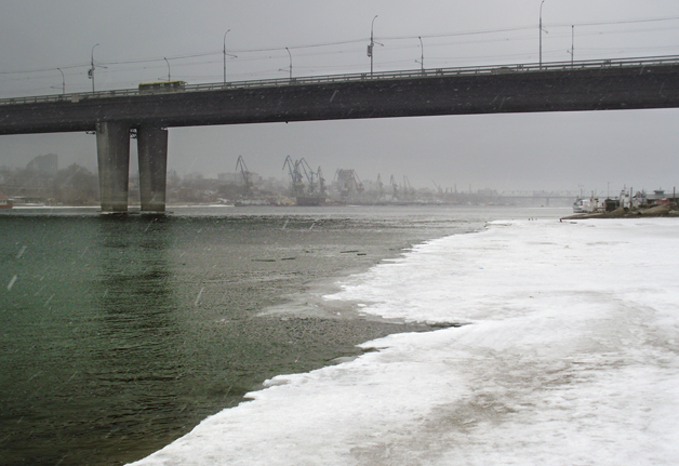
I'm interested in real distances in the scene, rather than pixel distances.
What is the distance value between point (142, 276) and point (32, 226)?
47.4m

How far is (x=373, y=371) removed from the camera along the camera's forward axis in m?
7.49

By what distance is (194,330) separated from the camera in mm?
10810

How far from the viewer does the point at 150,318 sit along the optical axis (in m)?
12.1

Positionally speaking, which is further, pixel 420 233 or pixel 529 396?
pixel 420 233

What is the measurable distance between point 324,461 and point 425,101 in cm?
7674

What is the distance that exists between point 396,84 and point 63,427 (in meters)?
75.7

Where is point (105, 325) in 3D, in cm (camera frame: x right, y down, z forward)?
(-447, 178, 1126)

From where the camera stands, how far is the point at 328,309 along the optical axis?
12.4 meters

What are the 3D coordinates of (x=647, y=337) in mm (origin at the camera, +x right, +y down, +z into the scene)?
(4558, 1556, 8884)

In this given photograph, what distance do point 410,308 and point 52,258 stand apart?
19868 mm

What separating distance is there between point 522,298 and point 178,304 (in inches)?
305

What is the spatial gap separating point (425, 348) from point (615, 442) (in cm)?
389

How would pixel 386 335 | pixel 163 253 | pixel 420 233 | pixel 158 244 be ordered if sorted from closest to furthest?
pixel 386 335
pixel 163 253
pixel 158 244
pixel 420 233

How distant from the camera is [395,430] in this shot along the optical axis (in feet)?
17.5

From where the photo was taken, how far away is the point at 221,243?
3601cm

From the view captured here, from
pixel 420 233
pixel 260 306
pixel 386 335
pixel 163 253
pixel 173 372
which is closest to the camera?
pixel 173 372

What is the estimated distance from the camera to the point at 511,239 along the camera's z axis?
1318 inches

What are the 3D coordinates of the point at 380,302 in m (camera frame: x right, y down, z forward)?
(0.88, 1.50, 12.89)

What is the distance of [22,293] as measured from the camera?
15500mm

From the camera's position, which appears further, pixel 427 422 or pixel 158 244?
pixel 158 244

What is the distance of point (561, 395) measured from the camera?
6272 mm

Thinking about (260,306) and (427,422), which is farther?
(260,306)
